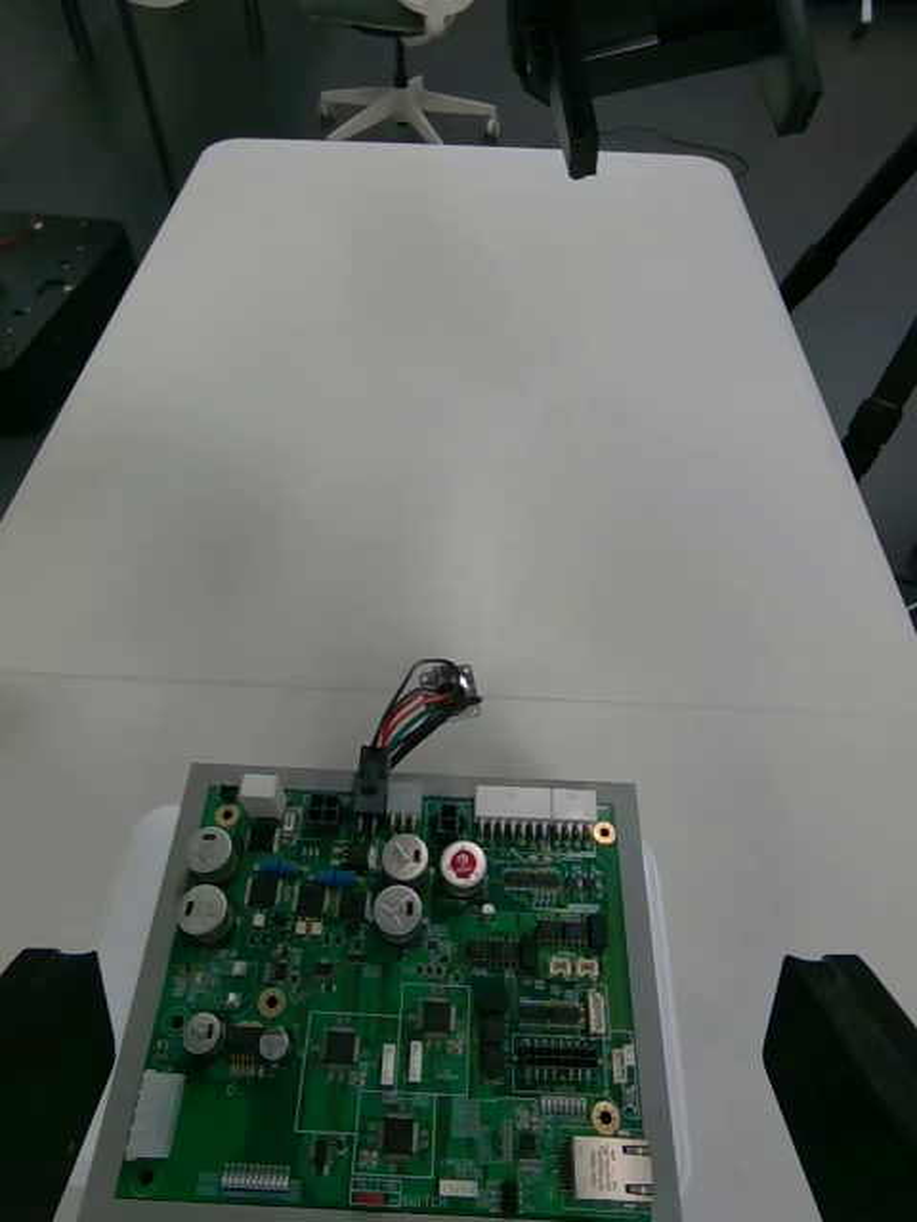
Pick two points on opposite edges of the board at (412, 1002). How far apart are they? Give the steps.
Actual span ≈ 17.2 cm
Opposite edges: (162, 991), (630, 1013)
Span in the image = √((630 - 162)² + (1013 - 991)²) = 469 px
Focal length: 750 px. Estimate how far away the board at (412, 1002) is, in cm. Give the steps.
Depth = focal length · actual span / span in the image = 750 · 17.2 / 469 = 27.5 cm
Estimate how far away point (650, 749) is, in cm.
51.1
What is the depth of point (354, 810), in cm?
31.3
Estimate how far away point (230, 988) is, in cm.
27.6
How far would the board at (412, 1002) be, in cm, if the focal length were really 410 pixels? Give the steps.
Depth = focal length · actual span / span in the image = 410 · 17.2 / 469 = 15.0 cm
